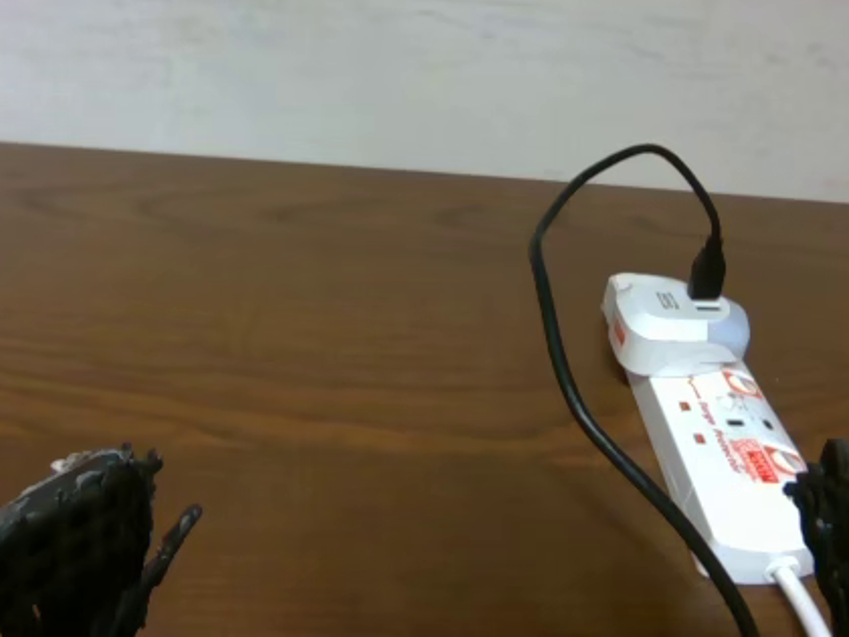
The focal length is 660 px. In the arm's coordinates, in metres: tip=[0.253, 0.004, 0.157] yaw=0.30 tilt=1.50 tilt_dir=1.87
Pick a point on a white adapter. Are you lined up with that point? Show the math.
White adapter: at (680, 336)
Where the gripper would land, going straight down: below the image
Offset right in the image: about 0.118 m
Offset up in the image: about 0.219 m
Image right, in the arm's axes = (cos(yaw), sin(yaw)) = (cos(0.30), sin(0.30)) = (0.955, 0.296)
Image up, in the arm's axes = (-sin(yaw), cos(yaw)) = (-0.296, 0.955)
Move = offset right * image right + offset up * image up = 0.118 * (0.955, 0.296) + 0.219 * (-0.296, 0.955) = (0.048, 0.244) m
New position = tip + move = (0.253, 0.004) + (0.048, 0.244) = (0.301, 0.248) m
Distance to move = sqrt(0.048^2 + 0.244^2) = 0.249 m
Lined up (within 0.02 m)? 0.249 >= 0.02, so no
